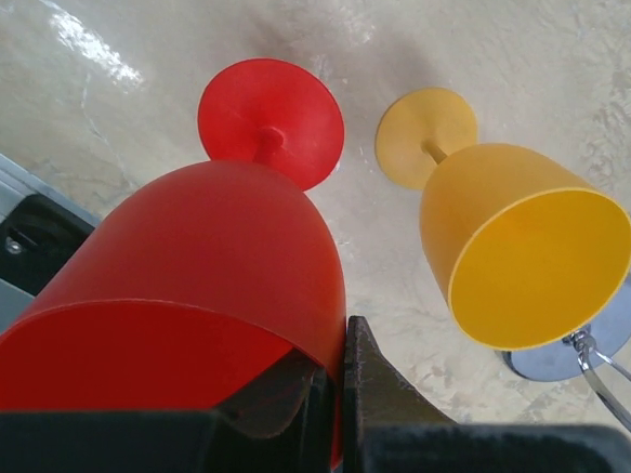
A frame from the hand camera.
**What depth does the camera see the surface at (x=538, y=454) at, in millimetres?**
The camera is 30 mm from the surface at (x=538, y=454).

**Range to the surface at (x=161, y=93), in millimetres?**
The depth is 295 mm.

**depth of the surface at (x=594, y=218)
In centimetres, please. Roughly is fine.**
Its depth is about 19 cm.

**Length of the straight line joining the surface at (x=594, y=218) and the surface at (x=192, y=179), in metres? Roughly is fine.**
I get 0.16 m.

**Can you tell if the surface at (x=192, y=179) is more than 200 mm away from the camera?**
No

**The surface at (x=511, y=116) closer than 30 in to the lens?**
Yes

